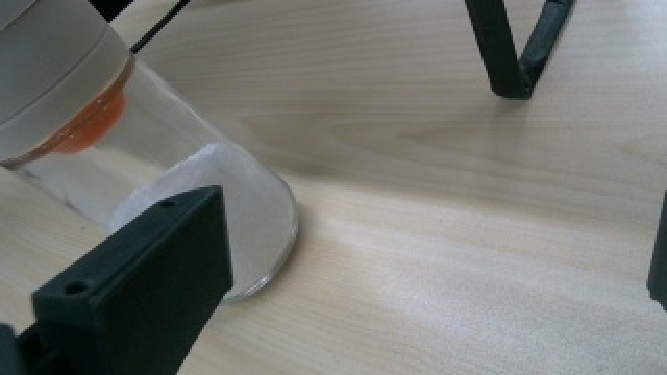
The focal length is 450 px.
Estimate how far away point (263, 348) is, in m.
0.179
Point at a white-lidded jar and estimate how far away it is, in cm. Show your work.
Pixel: (71, 115)
Edges: (52, 193), (161, 78)
Span in the image = sqrt((161 - 52)^2 + (193 - 78)^2) = 158 px
True span ≈ 5.0 cm
Depth = focal length * true span / span in the image = 450 * 5.0 / 158 = 14.2 cm
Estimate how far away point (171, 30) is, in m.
0.479
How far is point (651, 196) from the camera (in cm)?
15.6
